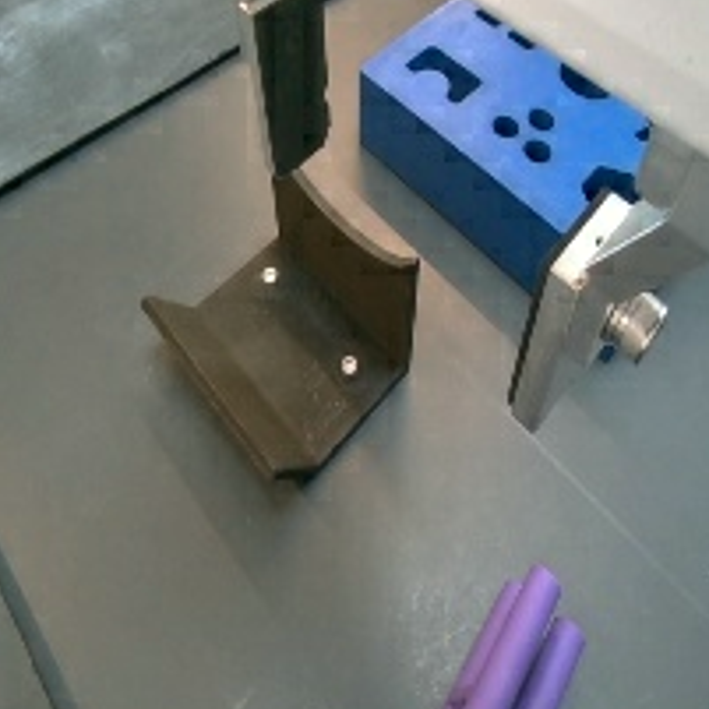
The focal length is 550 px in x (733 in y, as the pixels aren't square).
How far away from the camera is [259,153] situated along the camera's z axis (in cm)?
43.7

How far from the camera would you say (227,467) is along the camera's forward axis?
316mm

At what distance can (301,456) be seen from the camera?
30.3 centimetres

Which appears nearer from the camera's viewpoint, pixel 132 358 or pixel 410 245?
pixel 132 358

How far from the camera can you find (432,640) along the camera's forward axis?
0.271 m

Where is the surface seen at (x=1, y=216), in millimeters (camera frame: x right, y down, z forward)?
(-257, -75, 410)

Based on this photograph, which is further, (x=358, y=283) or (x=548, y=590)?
(x=358, y=283)

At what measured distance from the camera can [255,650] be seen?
27.1 cm

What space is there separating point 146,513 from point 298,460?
0.087 metres

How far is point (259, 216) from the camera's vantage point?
40.5 centimetres

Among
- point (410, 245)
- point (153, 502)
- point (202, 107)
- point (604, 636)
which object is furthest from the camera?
point (202, 107)

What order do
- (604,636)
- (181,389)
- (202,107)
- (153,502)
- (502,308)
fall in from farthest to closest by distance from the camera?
(202,107) > (502,308) > (181,389) > (153,502) > (604,636)

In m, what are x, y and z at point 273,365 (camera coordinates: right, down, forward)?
(-0.049, 0.005, 0.338)

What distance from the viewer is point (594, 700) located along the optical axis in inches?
10.09

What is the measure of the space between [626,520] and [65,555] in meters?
0.303

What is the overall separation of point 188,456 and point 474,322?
7.40 inches

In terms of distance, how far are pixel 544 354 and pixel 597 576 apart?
0.207 m

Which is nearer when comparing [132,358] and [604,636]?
[604,636]

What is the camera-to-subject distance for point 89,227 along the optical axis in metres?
0.403

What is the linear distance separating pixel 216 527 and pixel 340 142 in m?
0.251

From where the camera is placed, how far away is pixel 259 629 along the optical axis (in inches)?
10.84

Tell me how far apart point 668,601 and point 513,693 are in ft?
0.363

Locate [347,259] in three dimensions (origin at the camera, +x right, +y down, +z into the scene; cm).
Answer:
(-0.4, -4.2, 32.8)
